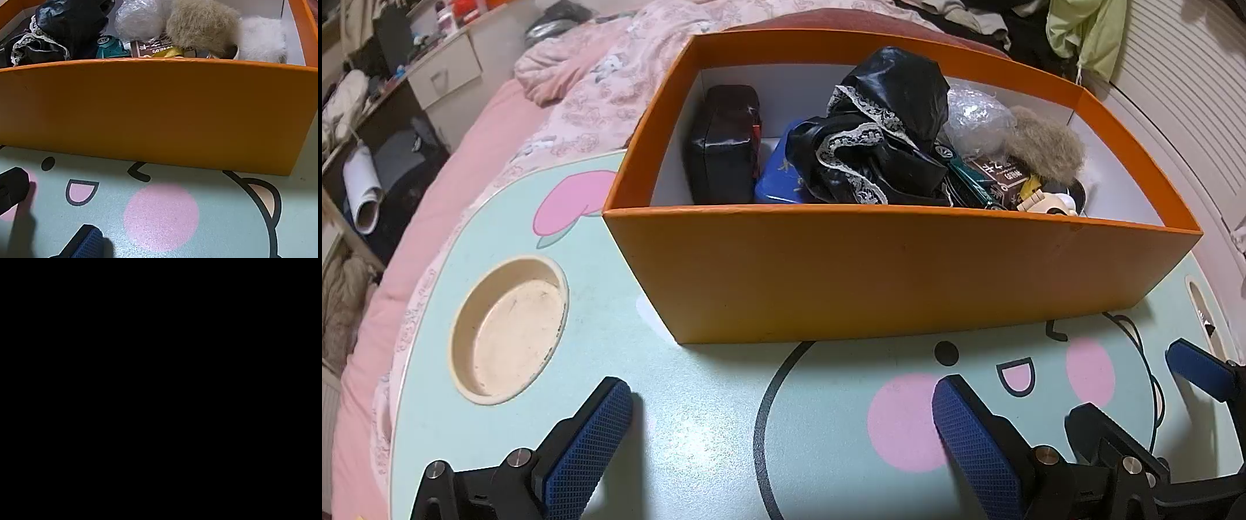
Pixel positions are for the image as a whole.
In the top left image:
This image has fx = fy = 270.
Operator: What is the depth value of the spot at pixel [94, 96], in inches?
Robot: Roughly 4.1 inches
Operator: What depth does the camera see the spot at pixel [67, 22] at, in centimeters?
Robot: Roughly 15.6 centimeters
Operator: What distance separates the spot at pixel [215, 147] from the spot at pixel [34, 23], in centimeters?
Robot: Roughly 14.6 centimeters
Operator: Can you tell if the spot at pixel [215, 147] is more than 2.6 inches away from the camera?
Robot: Yes
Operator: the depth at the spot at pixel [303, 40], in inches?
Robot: Roughly 4.1 inches
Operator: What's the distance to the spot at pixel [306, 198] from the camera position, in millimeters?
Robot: Roughly 107 millimeters
